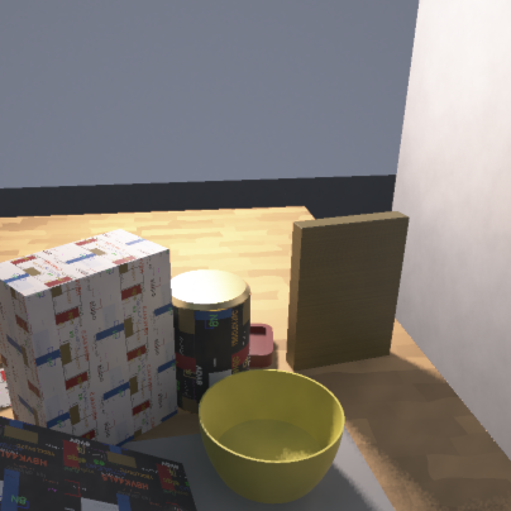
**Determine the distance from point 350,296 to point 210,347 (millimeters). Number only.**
156

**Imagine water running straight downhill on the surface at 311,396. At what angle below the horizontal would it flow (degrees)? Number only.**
82

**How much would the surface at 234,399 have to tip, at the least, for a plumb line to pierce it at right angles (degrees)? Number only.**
77

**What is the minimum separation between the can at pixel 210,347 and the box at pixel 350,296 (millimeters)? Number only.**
52

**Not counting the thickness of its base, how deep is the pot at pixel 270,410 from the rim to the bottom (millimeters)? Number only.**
42

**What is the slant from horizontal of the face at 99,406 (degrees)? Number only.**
90

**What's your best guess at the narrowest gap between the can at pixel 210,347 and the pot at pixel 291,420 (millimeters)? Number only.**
13

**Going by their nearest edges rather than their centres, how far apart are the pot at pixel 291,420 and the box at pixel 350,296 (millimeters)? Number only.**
77

